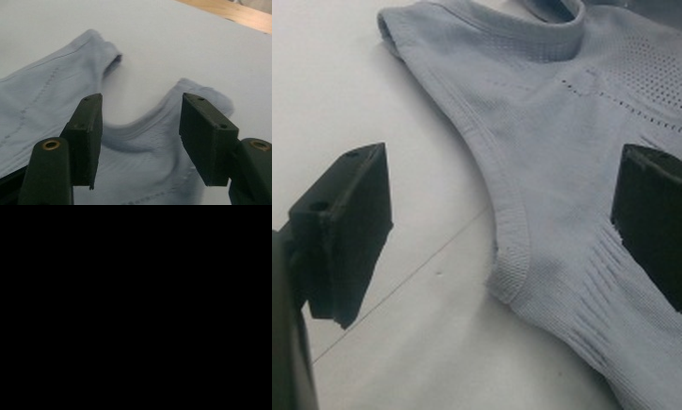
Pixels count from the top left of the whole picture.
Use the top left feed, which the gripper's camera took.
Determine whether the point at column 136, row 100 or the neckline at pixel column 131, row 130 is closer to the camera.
The neckline at pixel column 131, row 130
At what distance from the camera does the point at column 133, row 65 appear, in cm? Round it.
24 cm
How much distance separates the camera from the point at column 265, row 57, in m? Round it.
0.26 m
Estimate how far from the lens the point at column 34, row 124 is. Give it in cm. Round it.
18 cm
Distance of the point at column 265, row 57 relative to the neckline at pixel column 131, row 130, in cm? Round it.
20 cm
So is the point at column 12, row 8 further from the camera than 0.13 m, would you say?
Yes
